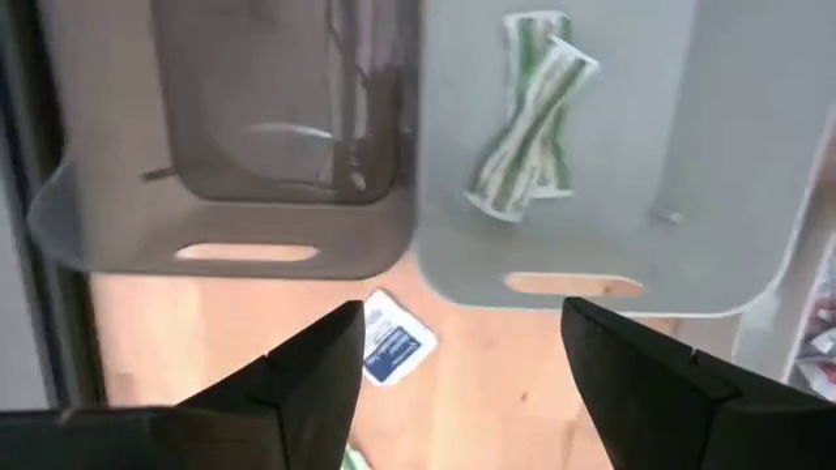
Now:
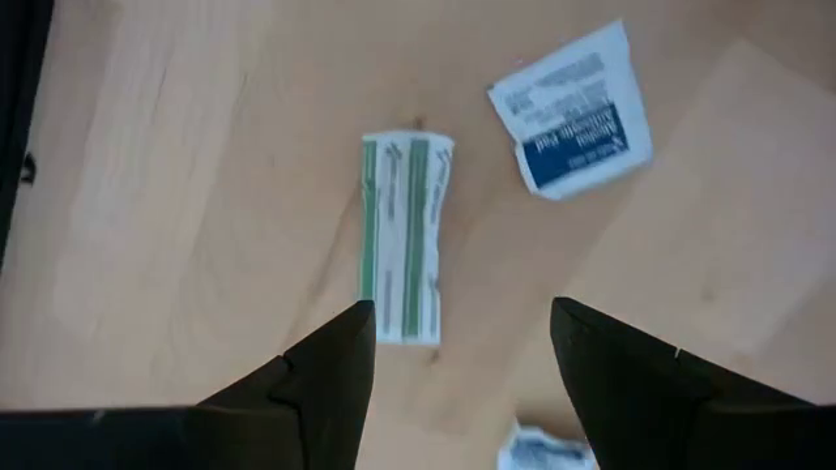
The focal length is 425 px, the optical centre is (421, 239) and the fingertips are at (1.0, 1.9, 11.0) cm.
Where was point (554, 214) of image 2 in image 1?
[393, 392]
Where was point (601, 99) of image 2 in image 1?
[392, 326]
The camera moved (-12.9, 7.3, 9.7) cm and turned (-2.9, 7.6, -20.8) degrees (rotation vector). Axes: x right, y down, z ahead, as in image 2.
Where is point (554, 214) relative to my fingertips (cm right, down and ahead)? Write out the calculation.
In image 1: (393, 392)
Lens distortion: small
Without the rotation = (393, 392) rotated by (2.9, -7.6, 20.8) degrees = (288, 342)
Shift in x = 288 - 554 = -266 px
Pixels from centre = 288 - 421 = -133 px
Depth = (focal length × move right - pixels from centre × move ahead) / shift = (425 × (-12.9) - (-133) × 9.7) / (-266) = (-5482.5 - (-1290.1)) / (-266) = -4192.4 / (-266) = 15.8 cm
Right of the camera = (x - centre x) × depth / focal length = (554 - 421) × 15.8 / 425 = 4.9 cm
Down from the camera = (y - centre y) × depth / focal length = (214 - 239) × 15.8 / 425 = -0.9 cm
Offset = (right, down, depth) - fingertips = (4.9, -0.9, 15.8) - (1.0, 1.9, 11.0) = (3.9, -2.8, 4.8) cm
Between the fingers? no
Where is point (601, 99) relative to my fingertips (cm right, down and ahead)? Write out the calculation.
In image 1: (392, 326)
Lens distortion: small
Without the rotation = (392, 326) rotated by (2.9, -7.6, 20.8) degrees = (310, 280)
Shift in x = 310 - 601 = -291 px
Pixels from centre = 310 - 421 = -111 px
Depth = (focal length × move right - pixels from centre × move ahead) / shift = (425 × (-12.9) - (-111) × 9.7) / (-291) = (-5482.5 - (-1076.7)) / (-291) = -4405.8 / (-291) = 15.1 cm
Right of the camera = (x - centre x) × depth / focal length = (601 - 421) × 15.1 / 425 = 6.4 cm
Down from the camera = (y - centre y) × depth / focal length = (99 - 239) × 15.1 / 425 = -5.0 cm
Offset = (right, down, depth) - fingertips = (6.4, -5.0, 15.1) - (1.0, 1.9, 11.0) = (5.4, -6.9, 4.1) cm
Between the fingers? no
